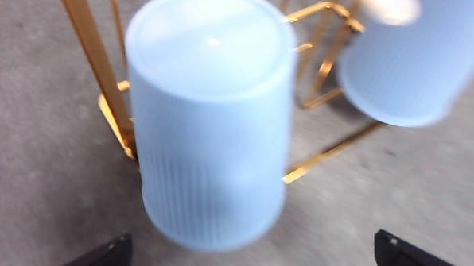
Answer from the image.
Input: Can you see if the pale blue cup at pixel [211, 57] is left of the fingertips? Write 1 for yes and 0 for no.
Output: 1
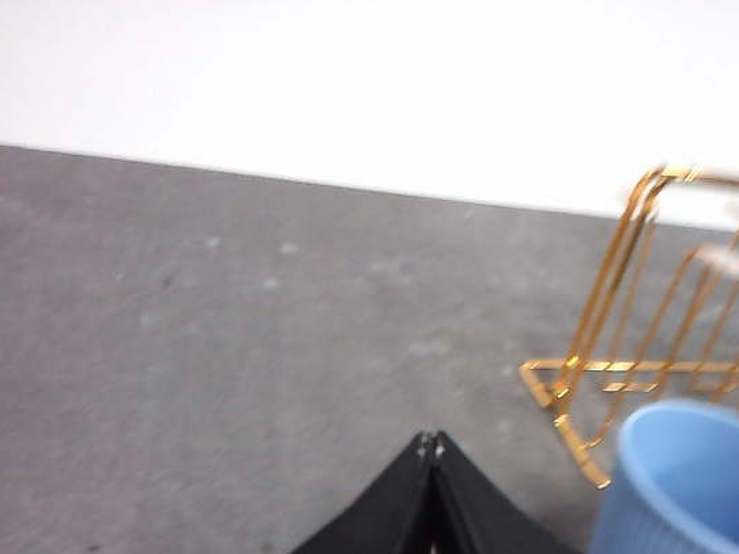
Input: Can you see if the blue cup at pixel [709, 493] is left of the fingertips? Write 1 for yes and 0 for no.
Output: 0
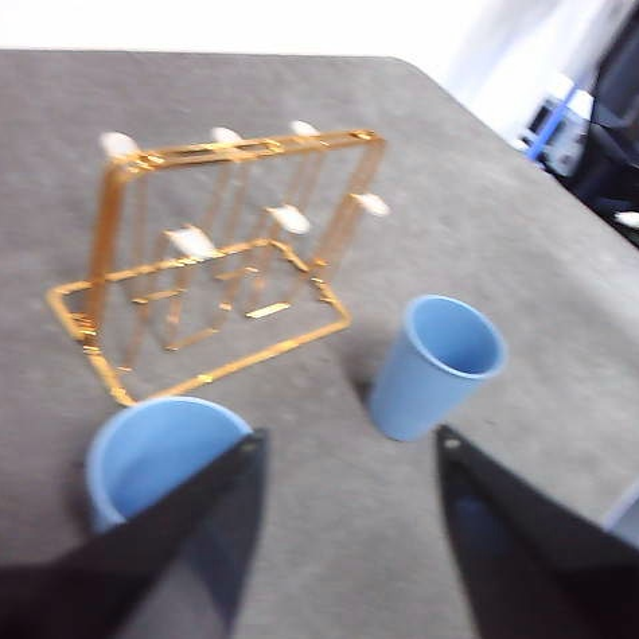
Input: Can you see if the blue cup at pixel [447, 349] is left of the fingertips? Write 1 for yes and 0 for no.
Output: 0
